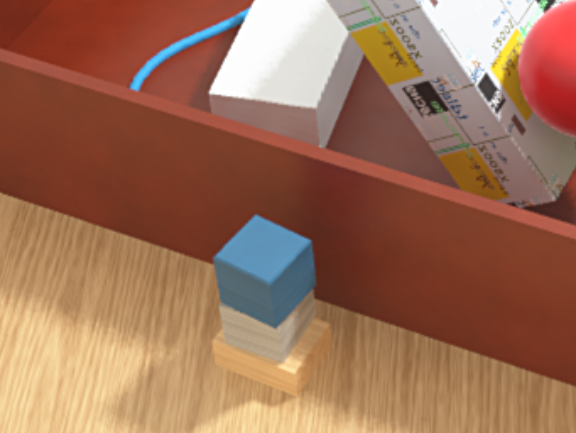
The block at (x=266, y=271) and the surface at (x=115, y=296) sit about 15.3 centimetres from each other.
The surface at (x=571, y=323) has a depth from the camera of 95.3 centimetres.
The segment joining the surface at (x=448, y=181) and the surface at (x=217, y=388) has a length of 20.9 centimetres.
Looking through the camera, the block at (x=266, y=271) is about 94.7 centimetres away.
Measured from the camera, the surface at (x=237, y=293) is 96.7 centimetres away.
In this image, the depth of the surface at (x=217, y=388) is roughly 101.2 centimetres.
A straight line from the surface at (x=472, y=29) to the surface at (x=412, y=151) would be 13.7 centimetres long.
